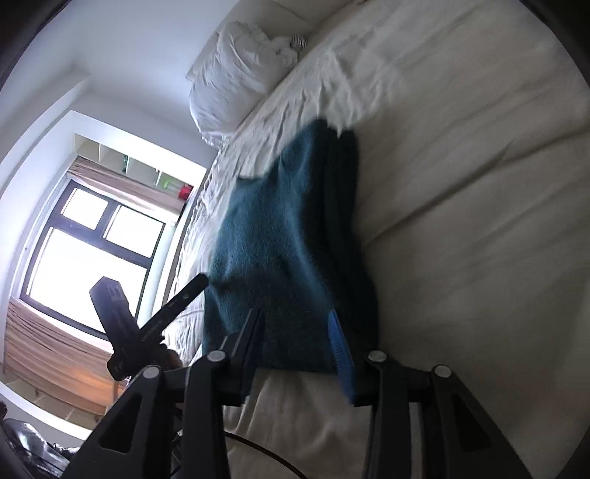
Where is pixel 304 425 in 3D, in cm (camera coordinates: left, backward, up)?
(-0.6, -12.1, -11.5)

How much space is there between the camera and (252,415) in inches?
6.48

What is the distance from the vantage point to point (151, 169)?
2010 mm

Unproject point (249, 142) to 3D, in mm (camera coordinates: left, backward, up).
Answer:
(147, -643, 352)

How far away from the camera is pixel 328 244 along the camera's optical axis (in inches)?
5.86

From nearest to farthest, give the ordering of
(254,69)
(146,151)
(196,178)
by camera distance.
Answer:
(254,69)
(146,151)
(196,178)

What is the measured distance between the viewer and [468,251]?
86 mm

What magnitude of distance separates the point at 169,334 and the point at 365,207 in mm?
649

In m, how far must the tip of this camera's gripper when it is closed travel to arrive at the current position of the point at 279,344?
0.045

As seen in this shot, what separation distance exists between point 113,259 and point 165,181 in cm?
106.5

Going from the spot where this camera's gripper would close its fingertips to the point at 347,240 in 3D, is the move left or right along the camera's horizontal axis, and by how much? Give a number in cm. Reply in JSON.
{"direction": "right", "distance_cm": 3.4}

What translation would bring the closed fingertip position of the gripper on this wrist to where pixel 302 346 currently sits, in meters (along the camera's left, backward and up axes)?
(-0.004, -0.015, -0.027)

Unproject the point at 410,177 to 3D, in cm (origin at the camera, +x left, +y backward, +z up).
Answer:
(-7.6, -13.0, 5.0)

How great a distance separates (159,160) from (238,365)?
7.659 ft

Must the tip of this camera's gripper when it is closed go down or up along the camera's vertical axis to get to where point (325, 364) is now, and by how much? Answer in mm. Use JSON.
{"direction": "down", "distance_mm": 33}

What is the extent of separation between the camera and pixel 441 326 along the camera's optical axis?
8.6 cm

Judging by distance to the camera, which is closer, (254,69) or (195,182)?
(254,69)

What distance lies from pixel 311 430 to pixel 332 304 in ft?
0.288

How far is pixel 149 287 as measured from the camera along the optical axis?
2052mm

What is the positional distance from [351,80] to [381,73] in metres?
0.065

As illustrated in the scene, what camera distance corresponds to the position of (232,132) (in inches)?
42.25

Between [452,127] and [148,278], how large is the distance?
2642 mm

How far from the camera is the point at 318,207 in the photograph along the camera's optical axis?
16.1 cm

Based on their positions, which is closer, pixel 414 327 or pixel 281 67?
pixel 414 327

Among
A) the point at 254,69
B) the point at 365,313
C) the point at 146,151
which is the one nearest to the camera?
the point at 365,313

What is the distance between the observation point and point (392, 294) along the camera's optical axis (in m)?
0.114

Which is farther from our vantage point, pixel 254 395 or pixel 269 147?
pixel 269 147
